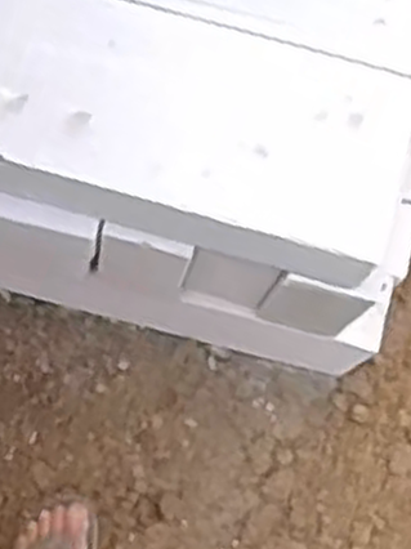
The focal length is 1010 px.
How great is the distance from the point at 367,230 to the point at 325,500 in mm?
523

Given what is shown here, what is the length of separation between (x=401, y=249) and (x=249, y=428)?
1.031ft

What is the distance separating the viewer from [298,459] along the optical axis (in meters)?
1.341

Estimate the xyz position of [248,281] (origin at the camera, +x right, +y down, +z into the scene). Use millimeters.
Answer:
(47, 8, 1147)

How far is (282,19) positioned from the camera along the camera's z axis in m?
0.992

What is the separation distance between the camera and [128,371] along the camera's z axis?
52.75 inches

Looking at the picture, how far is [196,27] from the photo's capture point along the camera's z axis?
3.229 feet

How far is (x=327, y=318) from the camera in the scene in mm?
1148

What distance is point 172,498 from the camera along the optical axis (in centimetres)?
130.9

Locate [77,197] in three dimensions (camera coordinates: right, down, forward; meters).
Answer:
(-0.123, -0.074, 0.969)

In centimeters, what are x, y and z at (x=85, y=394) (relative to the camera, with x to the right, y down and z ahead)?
(-15.9, 15.9, 133.2)

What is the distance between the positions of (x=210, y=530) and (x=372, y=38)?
0.660 meters

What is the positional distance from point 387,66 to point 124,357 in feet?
1.800

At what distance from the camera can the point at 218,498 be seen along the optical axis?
4.326ft

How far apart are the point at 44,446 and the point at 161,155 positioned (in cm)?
52.6

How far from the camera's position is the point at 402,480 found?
4.527 feet

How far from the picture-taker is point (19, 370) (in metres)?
1.329
